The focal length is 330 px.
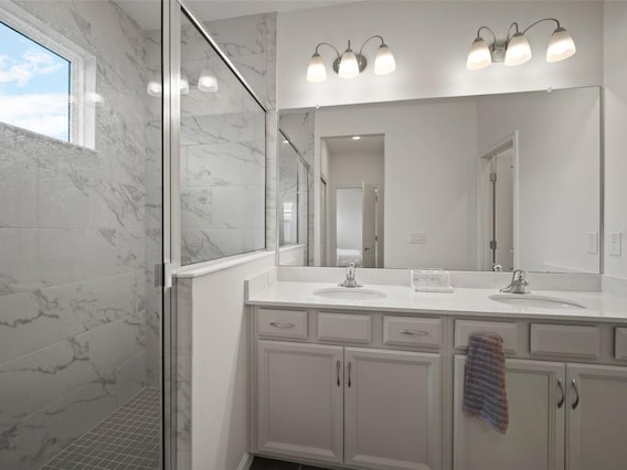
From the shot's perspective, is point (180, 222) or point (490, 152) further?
point (490, 152)

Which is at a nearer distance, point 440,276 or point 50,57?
point 50,57

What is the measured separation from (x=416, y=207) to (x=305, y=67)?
1183mm

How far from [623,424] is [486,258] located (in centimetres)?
91

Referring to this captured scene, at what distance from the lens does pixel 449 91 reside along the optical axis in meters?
2.06

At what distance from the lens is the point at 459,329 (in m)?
1.50

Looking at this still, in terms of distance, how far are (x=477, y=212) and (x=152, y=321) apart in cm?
184

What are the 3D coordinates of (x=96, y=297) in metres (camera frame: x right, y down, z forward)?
(-0.73, 0.21, 1.08)

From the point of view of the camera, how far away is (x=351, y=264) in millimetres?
2102

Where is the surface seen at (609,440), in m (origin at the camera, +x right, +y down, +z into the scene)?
(1.22, 0.85, 1.42)

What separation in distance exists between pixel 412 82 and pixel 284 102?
83cm

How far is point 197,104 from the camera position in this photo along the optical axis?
1.42 m

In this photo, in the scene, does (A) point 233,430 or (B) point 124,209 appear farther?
(A) point 233,430

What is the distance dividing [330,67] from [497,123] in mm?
1084

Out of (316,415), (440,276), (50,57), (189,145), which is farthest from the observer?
(440,276)

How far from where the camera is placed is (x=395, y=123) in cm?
212

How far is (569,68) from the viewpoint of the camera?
195 centimetres

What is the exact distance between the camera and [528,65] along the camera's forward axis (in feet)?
6.55

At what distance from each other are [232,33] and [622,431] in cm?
289

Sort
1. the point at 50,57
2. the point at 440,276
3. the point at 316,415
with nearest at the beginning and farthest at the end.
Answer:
the point at 50,57 < the point at 316,415 < the point at 440,276

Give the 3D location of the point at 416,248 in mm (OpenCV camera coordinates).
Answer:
(637, 86, 2088)

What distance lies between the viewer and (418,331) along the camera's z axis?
5.01ft

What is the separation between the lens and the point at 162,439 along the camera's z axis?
1.13m
